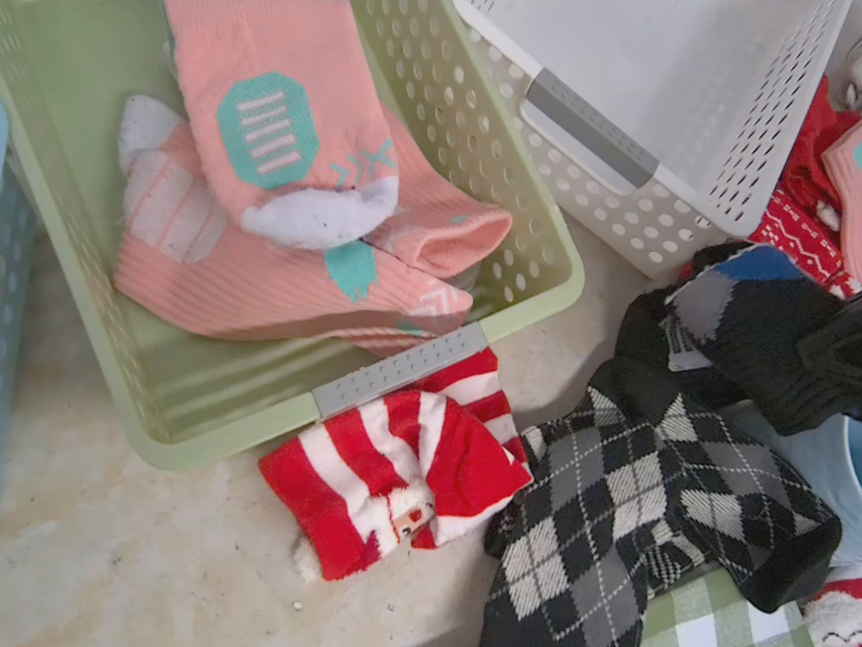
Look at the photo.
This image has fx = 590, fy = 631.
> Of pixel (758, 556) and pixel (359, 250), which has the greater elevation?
Pixel (359, 250).
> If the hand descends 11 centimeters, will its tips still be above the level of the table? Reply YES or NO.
YES.
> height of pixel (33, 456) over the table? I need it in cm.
0.0 centimeters.
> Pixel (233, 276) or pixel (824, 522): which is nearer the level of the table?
Pixel (233, 276).
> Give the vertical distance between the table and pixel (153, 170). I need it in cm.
3.0 centimeters.
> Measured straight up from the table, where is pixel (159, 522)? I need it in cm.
0.0 centimeters.
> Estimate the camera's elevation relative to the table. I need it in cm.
31.2 centimeters.
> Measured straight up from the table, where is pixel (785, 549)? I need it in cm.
3.8 centimeters.
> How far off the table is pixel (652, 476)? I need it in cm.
4.2 centimeters.
